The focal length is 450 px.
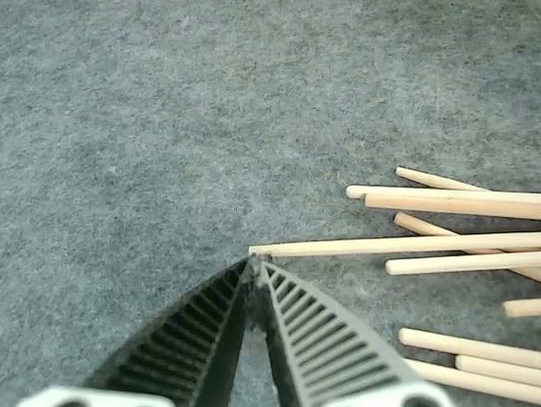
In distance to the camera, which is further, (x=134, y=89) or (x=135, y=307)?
(x=134, y=89)

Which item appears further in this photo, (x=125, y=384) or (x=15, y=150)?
(x=15, y=150)

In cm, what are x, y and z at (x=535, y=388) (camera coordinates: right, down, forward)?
(8.8, 6.1, 15.0)

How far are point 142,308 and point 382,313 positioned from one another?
0.096 meters

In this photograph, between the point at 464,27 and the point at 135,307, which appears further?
the point at 464,27

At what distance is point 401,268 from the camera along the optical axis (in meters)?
0.169

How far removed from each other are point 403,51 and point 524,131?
0.072 m

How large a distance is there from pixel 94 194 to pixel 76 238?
23 millimetres

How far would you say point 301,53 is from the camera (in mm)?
242

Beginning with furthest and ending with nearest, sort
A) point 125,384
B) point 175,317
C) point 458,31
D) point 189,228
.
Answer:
point 458,31, point 189,228, point 175,317, point 125,384

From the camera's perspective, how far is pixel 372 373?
8.5 centimetres

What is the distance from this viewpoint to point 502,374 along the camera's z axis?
15.3 centimetres

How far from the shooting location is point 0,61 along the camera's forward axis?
273mm

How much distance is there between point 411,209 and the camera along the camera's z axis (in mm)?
188

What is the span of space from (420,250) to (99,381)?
0.130 meters

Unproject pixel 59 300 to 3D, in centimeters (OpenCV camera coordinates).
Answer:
(-9.0, 4.1, 19.3)

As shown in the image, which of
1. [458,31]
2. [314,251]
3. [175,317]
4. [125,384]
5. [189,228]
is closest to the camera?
[125,384]

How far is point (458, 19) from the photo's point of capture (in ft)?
0.778

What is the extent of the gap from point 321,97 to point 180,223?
9.4 centimetres

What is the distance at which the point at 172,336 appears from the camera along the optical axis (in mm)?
98

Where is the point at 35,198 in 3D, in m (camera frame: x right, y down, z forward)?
(-0.115, -0.003, 0.221)

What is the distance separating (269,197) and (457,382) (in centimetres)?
10.2

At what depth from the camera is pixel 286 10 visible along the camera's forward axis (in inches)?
10.19
